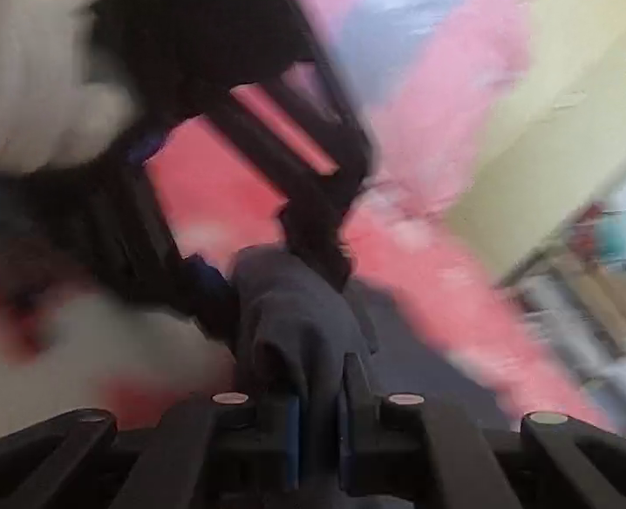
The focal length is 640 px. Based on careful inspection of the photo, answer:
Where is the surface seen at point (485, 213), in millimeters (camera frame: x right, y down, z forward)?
(633, -149, 2309)

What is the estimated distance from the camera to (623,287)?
2.161m

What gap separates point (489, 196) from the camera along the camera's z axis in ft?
7.557

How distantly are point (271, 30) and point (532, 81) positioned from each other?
227.4 cm

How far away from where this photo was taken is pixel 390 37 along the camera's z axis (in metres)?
0.979

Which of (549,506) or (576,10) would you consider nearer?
(549,506)

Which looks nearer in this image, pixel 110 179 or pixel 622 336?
pixel 110 179

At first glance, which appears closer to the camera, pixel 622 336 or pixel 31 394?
pixel 31 394

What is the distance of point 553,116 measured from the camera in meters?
2.218

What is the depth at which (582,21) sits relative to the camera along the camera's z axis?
214.9 cm

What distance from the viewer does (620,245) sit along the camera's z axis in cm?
236.7

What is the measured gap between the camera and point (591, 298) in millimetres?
2168

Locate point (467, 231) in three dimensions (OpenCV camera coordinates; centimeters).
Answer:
(57.1, -8.2, 232.9)

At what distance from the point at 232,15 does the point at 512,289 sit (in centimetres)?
223.8

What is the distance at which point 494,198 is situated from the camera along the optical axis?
2.296 metres

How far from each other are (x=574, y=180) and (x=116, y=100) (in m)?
2.250

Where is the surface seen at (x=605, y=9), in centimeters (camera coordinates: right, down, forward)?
(110.4, -90.6, 211.4)

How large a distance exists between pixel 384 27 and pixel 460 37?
13.9 cm

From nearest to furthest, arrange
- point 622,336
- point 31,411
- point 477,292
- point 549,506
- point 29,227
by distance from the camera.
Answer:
point 549,506 < point 31,411 < point 29,227 < point 477,292 < point 622,336

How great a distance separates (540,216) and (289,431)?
2.299 m

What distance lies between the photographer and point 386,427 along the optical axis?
0.310 ft

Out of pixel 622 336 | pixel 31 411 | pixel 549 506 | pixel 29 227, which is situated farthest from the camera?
pixel 622 336

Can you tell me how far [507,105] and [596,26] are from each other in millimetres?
467
